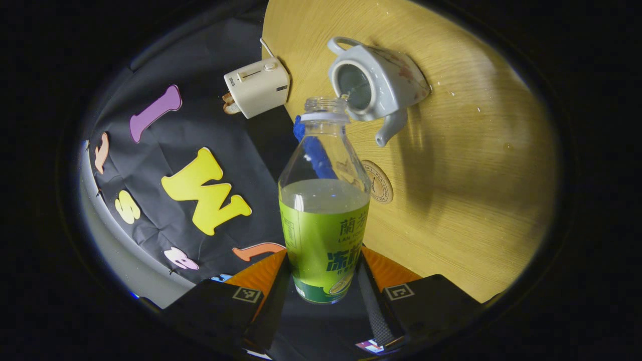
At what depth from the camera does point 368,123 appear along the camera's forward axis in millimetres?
242

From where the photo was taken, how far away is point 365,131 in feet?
0.863

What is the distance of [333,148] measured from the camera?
92mm

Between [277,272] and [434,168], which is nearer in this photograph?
[277,272]

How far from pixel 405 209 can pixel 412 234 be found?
0.082 metres

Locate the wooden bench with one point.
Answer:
(466, 190)

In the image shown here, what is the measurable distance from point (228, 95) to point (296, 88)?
0.906 ft

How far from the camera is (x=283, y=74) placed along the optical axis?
0.284m

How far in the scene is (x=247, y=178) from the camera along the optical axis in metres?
0.540

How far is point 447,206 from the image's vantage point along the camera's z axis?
6.87 inches

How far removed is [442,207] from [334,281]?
19.8cm

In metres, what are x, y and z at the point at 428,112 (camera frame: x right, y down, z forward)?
(0.122, -0.090, 0.132)

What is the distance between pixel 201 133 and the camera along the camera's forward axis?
16.95 inches

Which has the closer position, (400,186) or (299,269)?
(299,269)

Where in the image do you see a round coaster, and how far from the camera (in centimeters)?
[379,181], 32.0 centimeters

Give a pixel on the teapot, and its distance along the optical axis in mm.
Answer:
(375, 85), 90 mm

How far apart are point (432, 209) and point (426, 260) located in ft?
0.630

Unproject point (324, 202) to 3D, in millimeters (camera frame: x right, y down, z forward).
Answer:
(2, 12, 84)

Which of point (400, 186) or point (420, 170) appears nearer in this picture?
point (420, 170)

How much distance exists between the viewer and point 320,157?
0.090 metres
